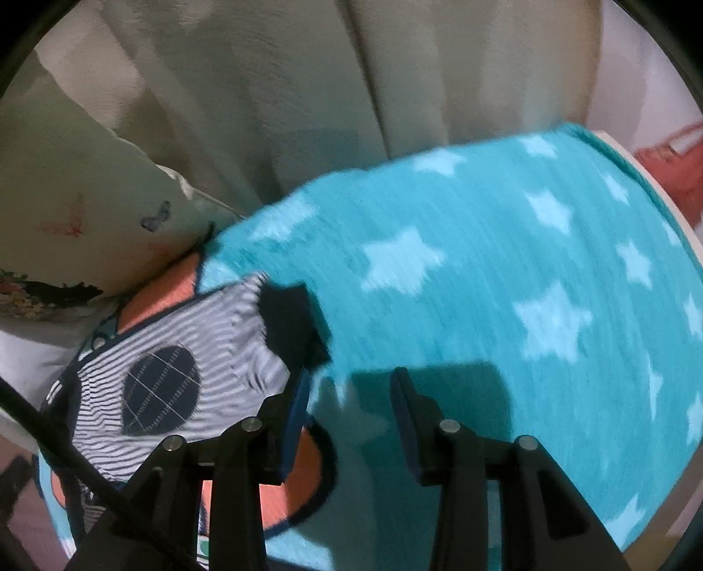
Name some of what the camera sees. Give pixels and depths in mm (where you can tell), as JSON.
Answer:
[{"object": "black cable", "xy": [66, 444]}, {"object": "dark cuff", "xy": [290, 321]}, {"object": "pants", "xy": [198, 343], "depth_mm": 171}]

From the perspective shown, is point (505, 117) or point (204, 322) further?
point (505, 117)

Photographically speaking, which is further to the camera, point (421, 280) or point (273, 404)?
point (421, 280)

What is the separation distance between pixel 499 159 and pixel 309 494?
0.299 m

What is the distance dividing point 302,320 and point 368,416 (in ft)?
0.219

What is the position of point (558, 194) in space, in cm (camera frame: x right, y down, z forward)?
(18.2, -9.3, 16.6)

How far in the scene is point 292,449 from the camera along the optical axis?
80mm

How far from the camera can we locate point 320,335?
16.2cm

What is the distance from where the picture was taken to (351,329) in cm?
15.9

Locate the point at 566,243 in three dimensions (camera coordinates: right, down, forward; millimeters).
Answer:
(159, -43, 146)

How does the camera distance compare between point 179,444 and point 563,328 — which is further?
point 563,328

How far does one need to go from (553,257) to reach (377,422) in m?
0.157

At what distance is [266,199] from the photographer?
0.829ft

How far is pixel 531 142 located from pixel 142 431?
18.07 inches

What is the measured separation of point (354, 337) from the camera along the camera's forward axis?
0.157 metres

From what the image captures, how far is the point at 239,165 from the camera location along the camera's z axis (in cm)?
21.1

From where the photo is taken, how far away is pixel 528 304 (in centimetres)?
13.6

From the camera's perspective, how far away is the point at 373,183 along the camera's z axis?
0.211 meters
